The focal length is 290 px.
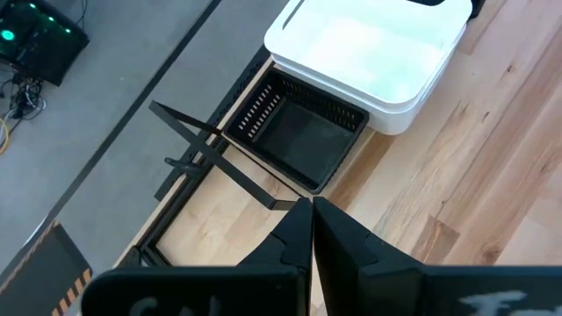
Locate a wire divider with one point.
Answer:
(206,148)

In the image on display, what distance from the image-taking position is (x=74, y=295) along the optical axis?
1.565 metres

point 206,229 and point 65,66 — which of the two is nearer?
point 206,229

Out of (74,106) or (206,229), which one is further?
(74,106)

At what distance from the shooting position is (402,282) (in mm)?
40

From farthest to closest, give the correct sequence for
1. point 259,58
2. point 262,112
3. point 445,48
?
point 259,58 > point 262,112 > point 445,48

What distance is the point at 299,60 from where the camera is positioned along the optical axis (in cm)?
35.5

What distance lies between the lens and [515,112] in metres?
0.376

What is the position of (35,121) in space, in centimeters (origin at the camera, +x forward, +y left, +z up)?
(214.2, 189.0, 30.0)

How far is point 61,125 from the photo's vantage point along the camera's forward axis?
6.652 ft

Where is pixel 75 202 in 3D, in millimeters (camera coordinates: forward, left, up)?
(1767, 1305, -260)

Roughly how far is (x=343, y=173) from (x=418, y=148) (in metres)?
0.110

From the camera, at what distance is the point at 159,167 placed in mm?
1621

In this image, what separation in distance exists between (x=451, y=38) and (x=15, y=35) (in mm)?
2662

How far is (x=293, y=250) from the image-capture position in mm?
65

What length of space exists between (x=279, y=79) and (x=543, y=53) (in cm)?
36.4

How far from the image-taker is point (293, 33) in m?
0.403

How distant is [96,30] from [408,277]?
2.862 m
